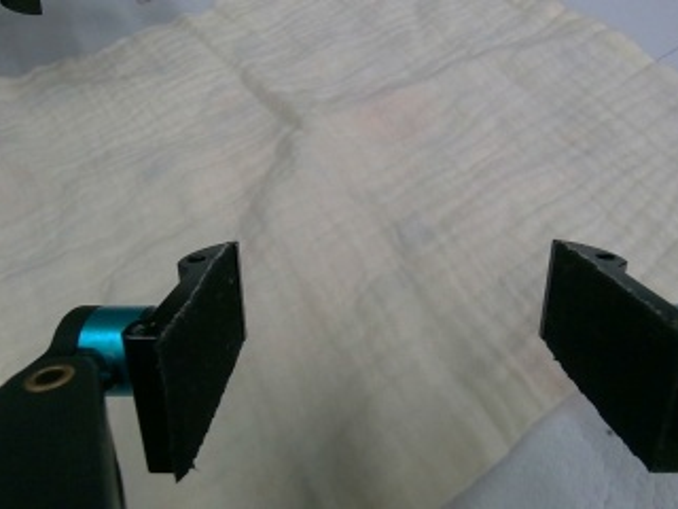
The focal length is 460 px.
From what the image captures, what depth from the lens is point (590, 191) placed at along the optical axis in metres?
0.167

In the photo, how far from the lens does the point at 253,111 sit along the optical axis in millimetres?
219

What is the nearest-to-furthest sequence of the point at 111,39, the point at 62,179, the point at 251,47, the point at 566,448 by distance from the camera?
the point at 566,448 → the point at 62,179 → the point at 251,47 → the point at 111,39

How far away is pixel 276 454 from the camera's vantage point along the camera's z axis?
127mm

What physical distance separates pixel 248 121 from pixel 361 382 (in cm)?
13.6

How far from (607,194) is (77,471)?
0.583 ft

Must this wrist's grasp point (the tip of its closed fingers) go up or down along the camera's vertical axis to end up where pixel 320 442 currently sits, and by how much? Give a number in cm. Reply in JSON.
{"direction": "down", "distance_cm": 4.6}

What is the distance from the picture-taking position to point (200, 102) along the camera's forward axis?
0.749 feet

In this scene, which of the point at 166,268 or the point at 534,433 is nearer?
the point at 534,433

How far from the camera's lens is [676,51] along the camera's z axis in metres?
0.209

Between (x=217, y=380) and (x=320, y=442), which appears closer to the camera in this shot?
(x=217, y=380)

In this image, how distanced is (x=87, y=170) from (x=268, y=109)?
0.284ft

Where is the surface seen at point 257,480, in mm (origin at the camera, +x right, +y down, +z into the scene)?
(-22, 61, 124)

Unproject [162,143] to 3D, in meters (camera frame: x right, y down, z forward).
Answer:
(-0.082, -0.052, 0.214)

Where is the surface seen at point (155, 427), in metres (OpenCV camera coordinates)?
(-0.027, 0.026, 0.068)

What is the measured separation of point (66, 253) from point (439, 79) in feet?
0.586

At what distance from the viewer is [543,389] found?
12.9 cm

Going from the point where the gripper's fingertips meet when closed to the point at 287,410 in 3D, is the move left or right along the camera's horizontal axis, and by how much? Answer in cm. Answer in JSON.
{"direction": "left", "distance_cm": 2.5}

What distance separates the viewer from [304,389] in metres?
0.137

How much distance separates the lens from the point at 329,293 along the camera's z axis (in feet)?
0.510

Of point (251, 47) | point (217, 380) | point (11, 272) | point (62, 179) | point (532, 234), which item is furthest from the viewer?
point (251, 47)

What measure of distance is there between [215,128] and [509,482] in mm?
184

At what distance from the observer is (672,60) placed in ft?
0.672

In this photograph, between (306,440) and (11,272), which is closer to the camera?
(306,440)

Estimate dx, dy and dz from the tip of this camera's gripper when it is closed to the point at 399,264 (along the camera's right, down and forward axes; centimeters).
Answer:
(1.1, -0.3, 4.7)

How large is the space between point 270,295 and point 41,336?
81 mm

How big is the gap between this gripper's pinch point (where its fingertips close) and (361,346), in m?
0.038
